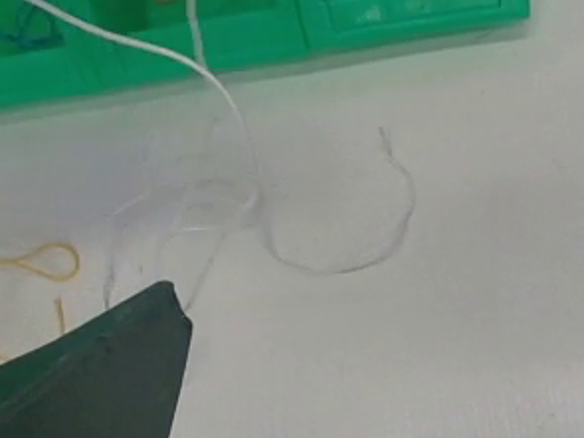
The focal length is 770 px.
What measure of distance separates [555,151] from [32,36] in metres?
0.333

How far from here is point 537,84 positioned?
1.314 feet

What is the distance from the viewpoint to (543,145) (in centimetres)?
38.8

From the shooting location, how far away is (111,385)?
0.117 meters

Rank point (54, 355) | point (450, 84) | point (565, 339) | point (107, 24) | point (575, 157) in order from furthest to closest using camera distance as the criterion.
point (107, 24) → point (450, 84) → point (575, 157) → point (565, 339) → point (54, 355)

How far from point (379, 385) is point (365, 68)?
0.177 meters

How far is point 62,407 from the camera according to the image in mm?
102

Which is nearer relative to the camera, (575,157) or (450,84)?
(575,157)

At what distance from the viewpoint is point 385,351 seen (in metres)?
0.379

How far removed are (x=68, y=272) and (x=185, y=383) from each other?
98 mm

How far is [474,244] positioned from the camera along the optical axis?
1.254 ft

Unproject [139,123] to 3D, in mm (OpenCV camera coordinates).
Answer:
(-88, -56, 469)

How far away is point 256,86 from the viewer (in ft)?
1.490

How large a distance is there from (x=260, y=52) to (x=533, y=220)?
0.173 m

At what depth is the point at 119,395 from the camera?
121 millimetres

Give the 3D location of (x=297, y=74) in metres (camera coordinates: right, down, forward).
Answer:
(0.004, -0.083, 0.448)

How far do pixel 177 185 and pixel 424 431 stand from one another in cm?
19.3

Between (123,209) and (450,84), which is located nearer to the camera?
(450,84)

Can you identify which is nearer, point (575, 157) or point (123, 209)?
point (575, 157)

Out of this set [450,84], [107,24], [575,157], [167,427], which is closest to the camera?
[167,427]

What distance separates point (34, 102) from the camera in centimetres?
47.0

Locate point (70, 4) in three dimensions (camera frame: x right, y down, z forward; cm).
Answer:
(-11.6, -11.4, 42.7)
